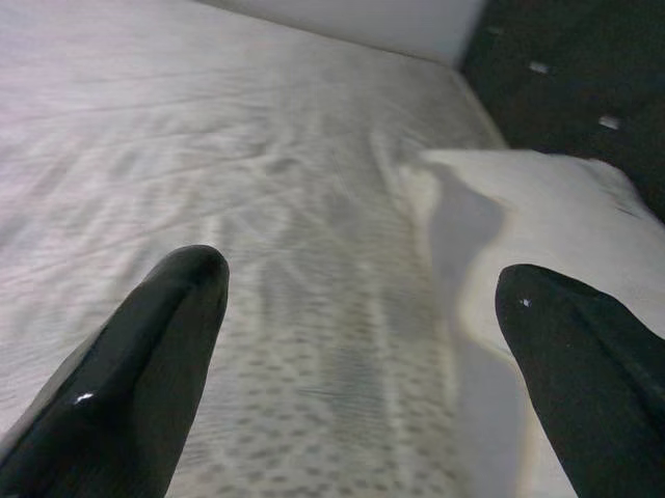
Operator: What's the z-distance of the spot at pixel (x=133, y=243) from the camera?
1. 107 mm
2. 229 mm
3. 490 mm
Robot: 3.
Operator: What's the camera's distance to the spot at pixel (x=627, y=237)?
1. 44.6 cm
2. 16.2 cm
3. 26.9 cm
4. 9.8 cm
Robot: 1.
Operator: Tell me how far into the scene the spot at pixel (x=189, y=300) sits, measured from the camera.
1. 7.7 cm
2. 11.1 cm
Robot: 1.
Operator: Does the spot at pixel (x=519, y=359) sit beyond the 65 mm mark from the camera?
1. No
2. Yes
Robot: 2.
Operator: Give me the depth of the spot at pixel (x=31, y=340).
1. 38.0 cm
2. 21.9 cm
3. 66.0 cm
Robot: 1.
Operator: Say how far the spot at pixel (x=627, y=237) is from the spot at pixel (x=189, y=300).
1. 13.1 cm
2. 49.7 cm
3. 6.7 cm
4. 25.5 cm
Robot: 2.
